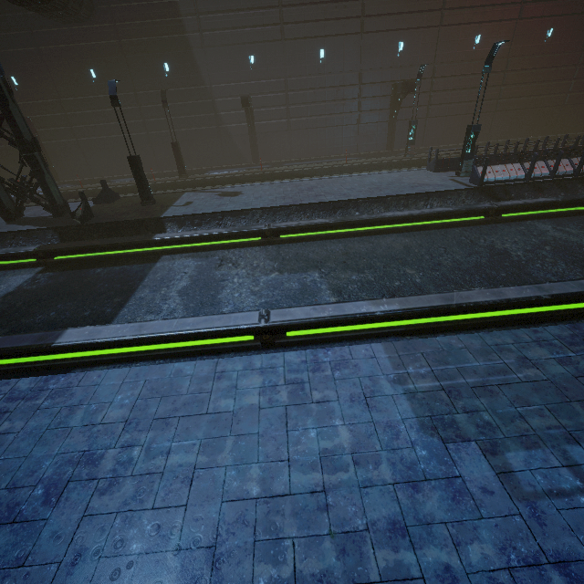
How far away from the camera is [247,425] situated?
434cm

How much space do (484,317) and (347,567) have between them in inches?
257

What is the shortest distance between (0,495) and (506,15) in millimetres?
35835

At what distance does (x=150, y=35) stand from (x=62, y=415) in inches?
1085

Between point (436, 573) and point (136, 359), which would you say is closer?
point (436, 573)

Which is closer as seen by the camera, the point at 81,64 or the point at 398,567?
the point at 398,567

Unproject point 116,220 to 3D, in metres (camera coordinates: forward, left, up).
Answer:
(14.09, 8.48, 3.46)

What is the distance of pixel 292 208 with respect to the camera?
14.1 metres

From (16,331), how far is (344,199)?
13.3m

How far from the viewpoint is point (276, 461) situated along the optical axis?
387 cm

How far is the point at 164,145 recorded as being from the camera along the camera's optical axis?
1001 inches

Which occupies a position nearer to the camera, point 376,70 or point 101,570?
point 101,570

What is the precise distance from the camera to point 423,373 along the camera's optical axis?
16.1 ft

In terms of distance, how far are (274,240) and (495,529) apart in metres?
11.2

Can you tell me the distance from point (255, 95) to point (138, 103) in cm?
955

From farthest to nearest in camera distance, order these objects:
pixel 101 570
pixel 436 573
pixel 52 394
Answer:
1. pixel 52 394
2. pixel 101 570
3. pixel 436 573

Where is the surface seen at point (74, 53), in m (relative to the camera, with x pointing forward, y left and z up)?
(21.72, 16.19, 17.75)

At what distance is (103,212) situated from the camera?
614 inches

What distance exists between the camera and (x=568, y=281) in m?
7.48

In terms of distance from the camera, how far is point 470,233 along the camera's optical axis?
1229 centimetres

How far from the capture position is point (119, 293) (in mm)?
10242

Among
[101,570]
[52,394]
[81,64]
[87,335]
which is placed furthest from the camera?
[81,64]

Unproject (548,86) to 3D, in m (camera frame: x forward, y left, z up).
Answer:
(24.59, -21.63, 17.33)
